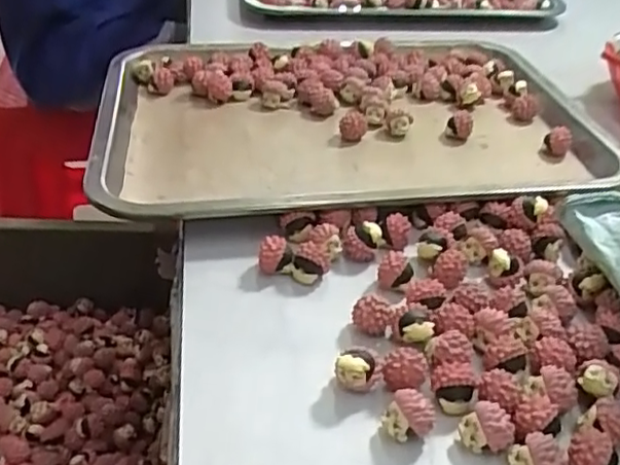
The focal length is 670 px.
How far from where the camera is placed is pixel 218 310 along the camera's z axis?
0.346 meters

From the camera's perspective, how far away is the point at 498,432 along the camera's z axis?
10.54 inches

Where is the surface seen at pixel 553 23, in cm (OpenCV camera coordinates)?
(26.2, -22.5, 70.6)

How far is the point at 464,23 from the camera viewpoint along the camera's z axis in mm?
706

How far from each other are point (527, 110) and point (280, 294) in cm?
27.5

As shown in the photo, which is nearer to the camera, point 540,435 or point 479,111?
point 540,435

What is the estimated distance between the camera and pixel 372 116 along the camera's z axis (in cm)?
50.3

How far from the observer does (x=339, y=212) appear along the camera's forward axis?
1.287 ft

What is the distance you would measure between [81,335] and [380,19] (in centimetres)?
46.3

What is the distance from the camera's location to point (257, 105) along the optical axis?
0.540 metres

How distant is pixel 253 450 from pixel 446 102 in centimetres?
36.1

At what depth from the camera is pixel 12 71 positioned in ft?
3.634

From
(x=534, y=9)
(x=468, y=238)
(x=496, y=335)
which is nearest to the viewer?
(x=496, y=335)

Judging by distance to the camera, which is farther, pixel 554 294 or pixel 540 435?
pixel 554 294

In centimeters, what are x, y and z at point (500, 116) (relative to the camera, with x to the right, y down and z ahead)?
(15.3, -9.3, 53.1)

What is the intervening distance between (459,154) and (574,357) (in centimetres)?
21.1

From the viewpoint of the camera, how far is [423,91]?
1.790ft

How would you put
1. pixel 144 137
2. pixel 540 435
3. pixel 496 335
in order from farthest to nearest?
pixel 144 137 → pixel 496 335 → pixel 540 435

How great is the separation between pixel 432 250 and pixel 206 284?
0.125 meters

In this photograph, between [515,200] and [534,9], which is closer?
[515,200]

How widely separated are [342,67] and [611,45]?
0.225m

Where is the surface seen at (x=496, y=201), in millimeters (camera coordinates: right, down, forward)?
(113, -19, 399)

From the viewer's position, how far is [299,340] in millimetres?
328
